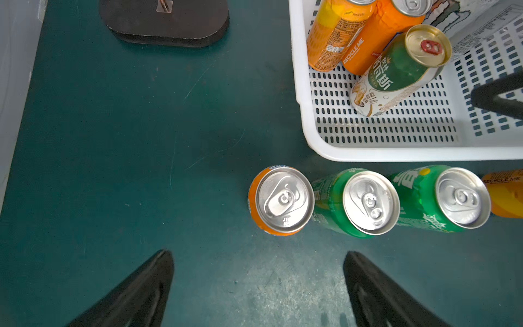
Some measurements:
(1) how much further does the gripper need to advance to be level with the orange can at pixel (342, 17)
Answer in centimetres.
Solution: 21
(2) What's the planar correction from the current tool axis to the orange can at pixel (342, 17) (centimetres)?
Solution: right by 10 / up by 13
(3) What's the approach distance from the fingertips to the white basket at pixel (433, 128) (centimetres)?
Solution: 24
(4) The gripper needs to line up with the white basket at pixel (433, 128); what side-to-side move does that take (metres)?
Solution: right by 0.30
